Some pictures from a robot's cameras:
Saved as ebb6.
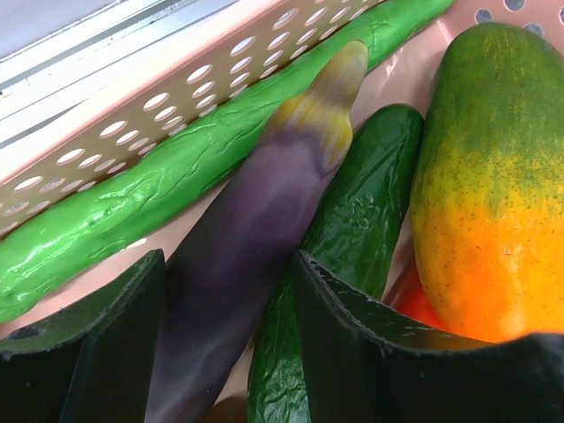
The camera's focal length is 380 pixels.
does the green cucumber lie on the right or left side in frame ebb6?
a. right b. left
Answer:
b
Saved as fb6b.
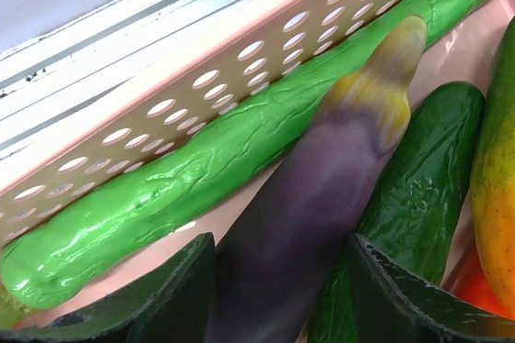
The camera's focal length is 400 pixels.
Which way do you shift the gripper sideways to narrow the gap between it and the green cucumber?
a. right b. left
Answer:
b
